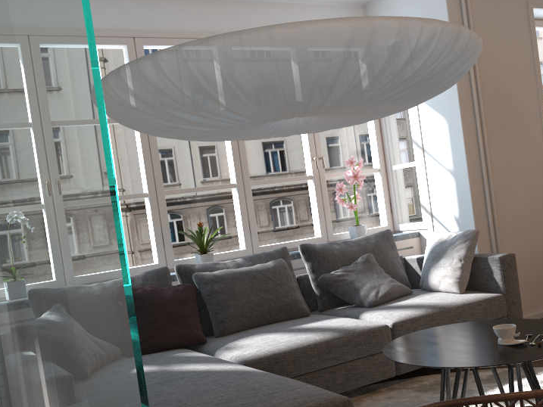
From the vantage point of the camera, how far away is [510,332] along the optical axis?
103 inches

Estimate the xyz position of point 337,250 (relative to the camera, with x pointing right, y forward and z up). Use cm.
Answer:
(47, 472, -34)

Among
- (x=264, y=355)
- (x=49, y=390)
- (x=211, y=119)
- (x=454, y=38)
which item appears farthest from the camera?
(x=264, y=355)

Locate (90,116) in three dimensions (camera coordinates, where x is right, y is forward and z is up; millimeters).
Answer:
(-210, 798, 101)

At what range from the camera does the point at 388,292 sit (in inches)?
171

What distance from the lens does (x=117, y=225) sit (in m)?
0.77

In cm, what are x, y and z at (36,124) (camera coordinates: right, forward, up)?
(-37, 107, 12)

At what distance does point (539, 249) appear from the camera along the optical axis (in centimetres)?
526

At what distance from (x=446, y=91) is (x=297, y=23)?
341 cm

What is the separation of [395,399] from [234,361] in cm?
94

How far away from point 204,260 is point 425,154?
1983 millimetres

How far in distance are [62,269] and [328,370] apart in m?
2.72

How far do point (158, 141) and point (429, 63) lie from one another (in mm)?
53937

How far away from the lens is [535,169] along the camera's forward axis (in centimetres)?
530

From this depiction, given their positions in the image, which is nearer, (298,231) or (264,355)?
(264,355)

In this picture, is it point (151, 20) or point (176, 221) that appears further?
point (176, 221)

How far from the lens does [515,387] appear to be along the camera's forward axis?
138 inches

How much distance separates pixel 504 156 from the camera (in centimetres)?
515

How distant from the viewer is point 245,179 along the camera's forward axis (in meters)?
5.12

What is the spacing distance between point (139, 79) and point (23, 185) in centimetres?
93

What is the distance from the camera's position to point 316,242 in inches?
212

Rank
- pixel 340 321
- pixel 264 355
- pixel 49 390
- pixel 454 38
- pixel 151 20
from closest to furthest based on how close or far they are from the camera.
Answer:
1. pixel 49 390
2. pixel 454 38
3. pixel 264 355
4. pixel 340 321
5. pixel 151 20

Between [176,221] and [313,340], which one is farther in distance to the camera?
[176,221]
